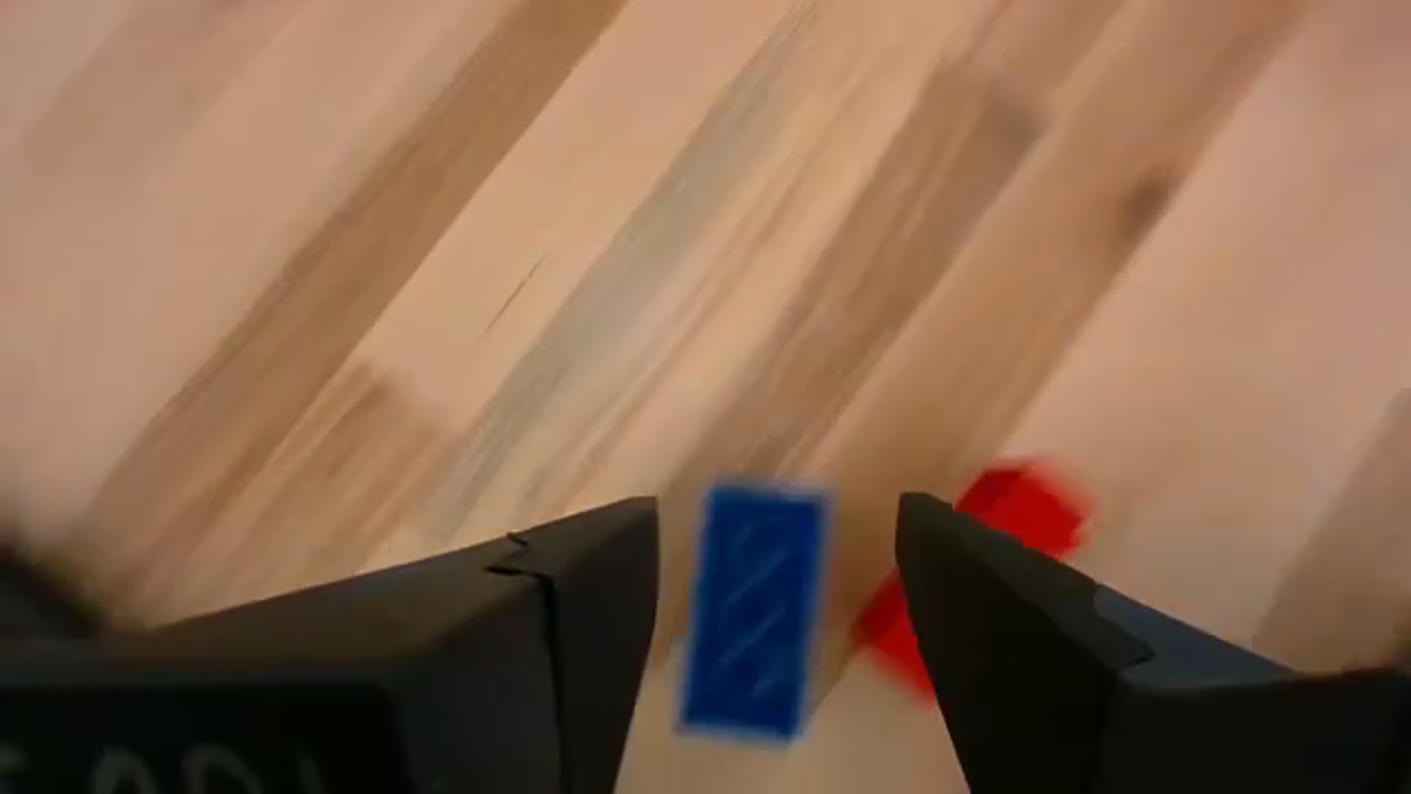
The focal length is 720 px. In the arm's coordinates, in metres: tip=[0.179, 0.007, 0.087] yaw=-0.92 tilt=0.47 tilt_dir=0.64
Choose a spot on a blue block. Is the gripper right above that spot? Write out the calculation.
Blue block: pixel (752, 607)
Going straight down, the gripper lands at: (750, 511)
Offset right in the image ≈ 0.000 m
Offset up in the image ≈ -0.026 m
Image right, in the arm's axes = (cos(yaw), sin(yaw)) = (cos(-0.92), sin(-0.92)) = (0.606, -0.796)
Image up, in the arm's axes = (-sin(yaw), cos(yaw)) = (0.796, 0.606)
Move = offset right × image right + offset up × image up = 0.000 × (0.606, -0.796) + (-0.026) × (0.796, 0.606) = (-0.021, -0.016) m
Goal = tip + move = (0.179, 0.007) + (-0.021, -0.016) = (0.158, -0.009) m
Distance to move = √((-0.021)² + (-0.016)²) = 0.026 m
Lined up (within 0.02 m)? 0.026 ≥ 0.02, so no
